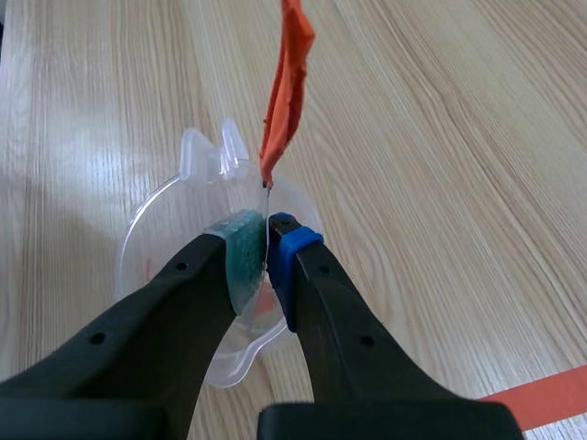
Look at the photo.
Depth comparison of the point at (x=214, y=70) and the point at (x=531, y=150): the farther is the point at (x=214, y=70).
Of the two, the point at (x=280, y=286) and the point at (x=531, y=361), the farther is the point at (x=531, y=361).
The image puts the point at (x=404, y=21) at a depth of 33.8 centimeters.
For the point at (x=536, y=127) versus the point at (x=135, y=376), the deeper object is the point at (x=536, y=127).
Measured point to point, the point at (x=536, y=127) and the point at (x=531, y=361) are 17.2 centimeters apart.
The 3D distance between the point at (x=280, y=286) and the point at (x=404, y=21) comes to 32.9 centimeters.
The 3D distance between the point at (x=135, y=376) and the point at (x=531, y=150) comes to 29.3 centimeters.
